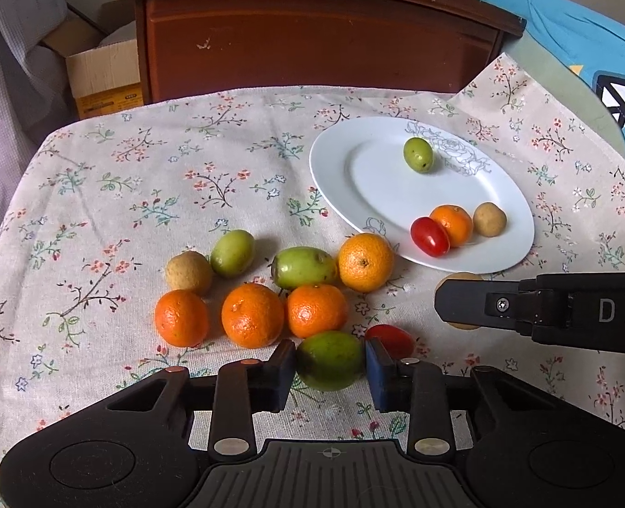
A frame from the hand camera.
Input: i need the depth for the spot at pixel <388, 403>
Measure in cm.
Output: 10.0 cm
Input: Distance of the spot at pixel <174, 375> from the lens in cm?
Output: 9.1 cm
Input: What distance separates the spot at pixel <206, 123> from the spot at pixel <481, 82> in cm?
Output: 34.4 cm
